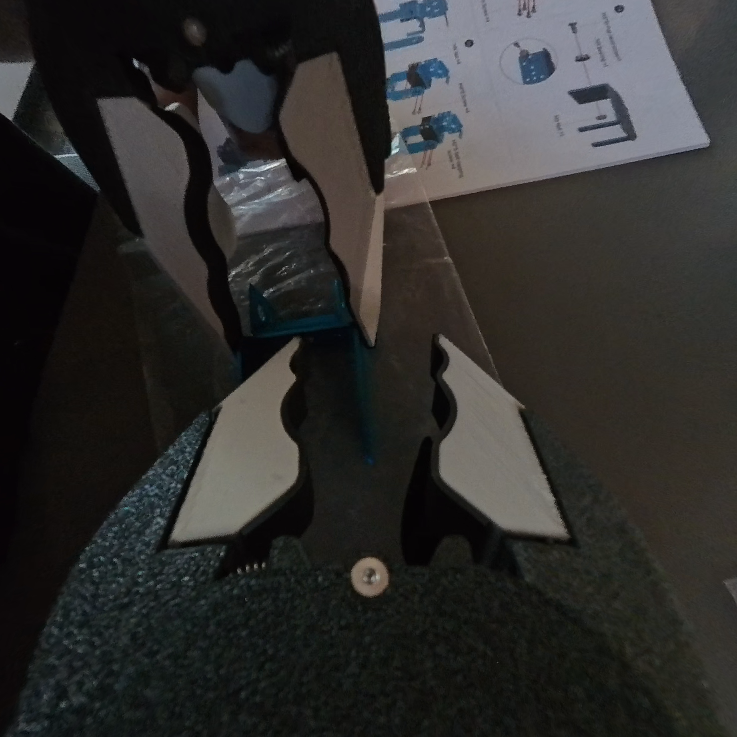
Would you say the surface at (727,254) sits under 300 mm away from the camera?
=> yes
What's the range from the camera to the surface at (726,627)? Use a full sentence.
=> The depth of the surface at (726,627) is 128 mm.
camera-to-surface at (519,134) minus camera-to-surface at (108,138)? Use a full sentence.
=> Measured from the camera, the surface at (519,134) sits behind the surface at (108,138) by 77 mm.
Is the surface at (186,470) less than 40 mm from the camera?
=> no
What's the depth of the surface at (25,601) in this frame? Use a full sentence.
=> The surface at (25,601) has a depth from the camera of 157 mm.
Depth reading at the surface at (190,242)? Use a full sentence.
=> The estimated depth of the surface at (190,242) from the camera is 121 mm.
